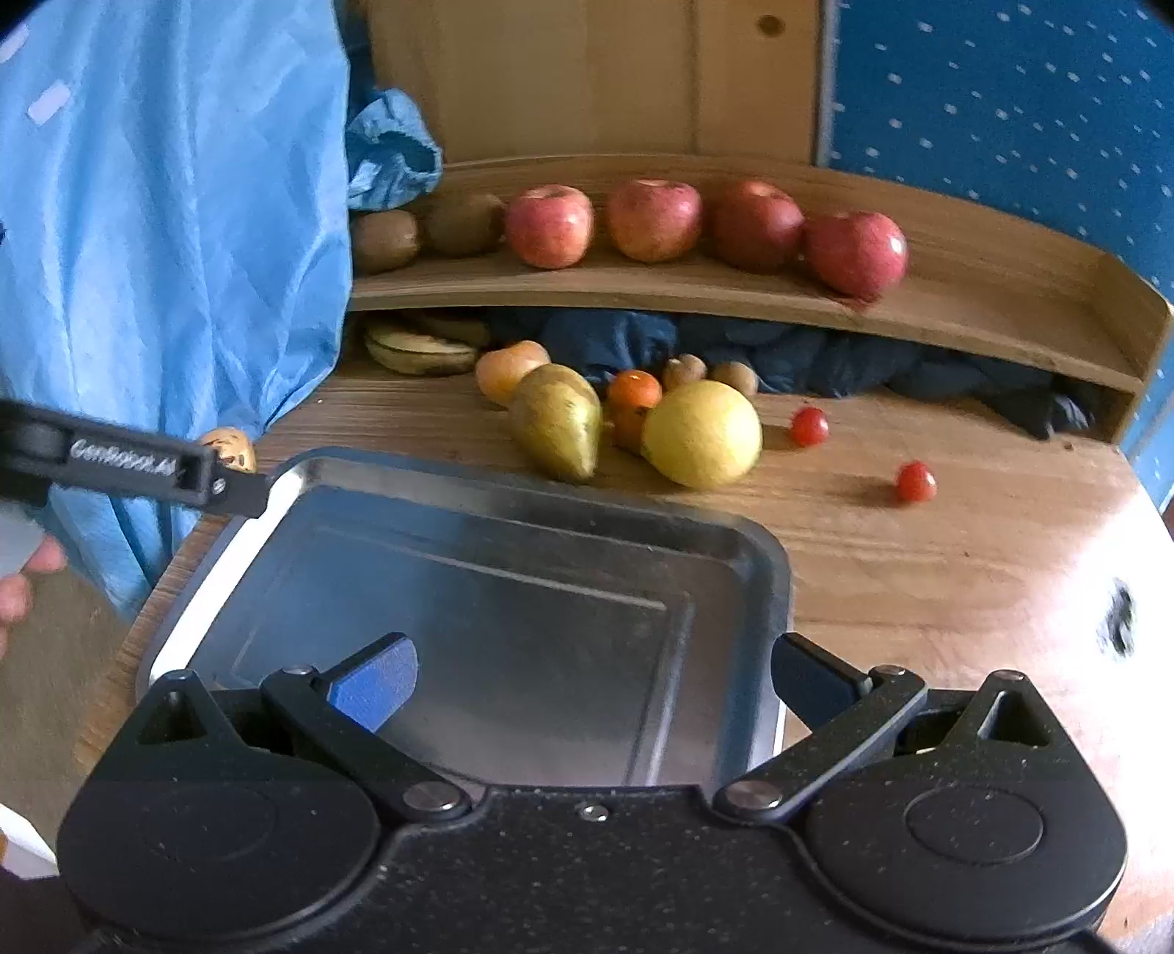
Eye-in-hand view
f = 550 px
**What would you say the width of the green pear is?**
around 5 cm

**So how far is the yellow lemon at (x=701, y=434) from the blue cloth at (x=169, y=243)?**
around 34 cm

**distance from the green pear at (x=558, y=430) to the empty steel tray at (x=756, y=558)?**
around 12 cm

